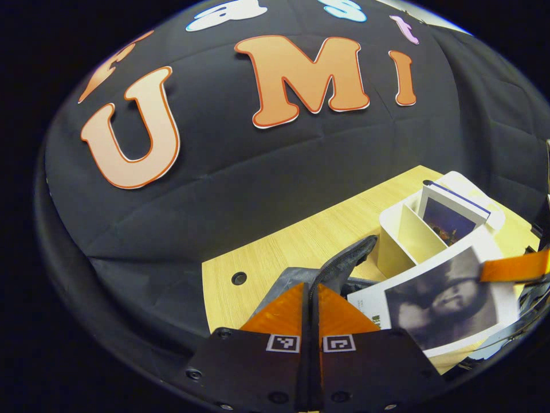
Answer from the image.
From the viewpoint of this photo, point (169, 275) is 60.0 centimetres away.
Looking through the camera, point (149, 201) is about 43.6 centimetres away.
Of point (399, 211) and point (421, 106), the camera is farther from point (421, 106).
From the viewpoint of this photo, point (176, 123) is 34.6 centimetres away.
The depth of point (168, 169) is 40.7 centimetres.
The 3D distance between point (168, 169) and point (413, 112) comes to 91.6 centimetres.
